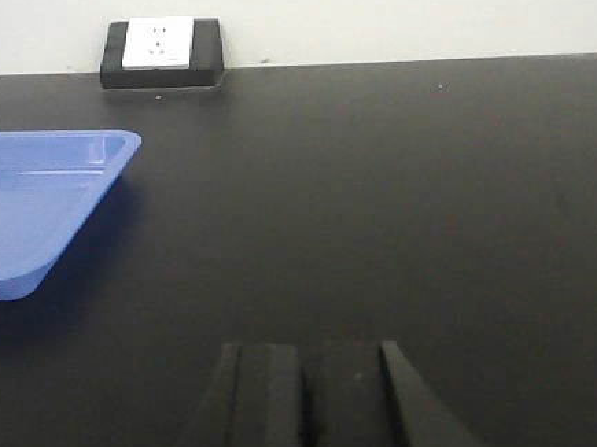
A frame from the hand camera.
Input: Quick one: depth of the point at x=350, y=302? (in cm) Digits only.
Output: 41.8
Input: Quick one: depth of the point at x=125, y=231? (in cm) Digits only.
Output: 51.9
Input: Quick one: depth of the point at x=243, y=76? (in cm) Digits only.
Output: 88.6
Input: Quick one: depth of the point at x=266, y=287? (in cm) Digits only.
Output: 43.8
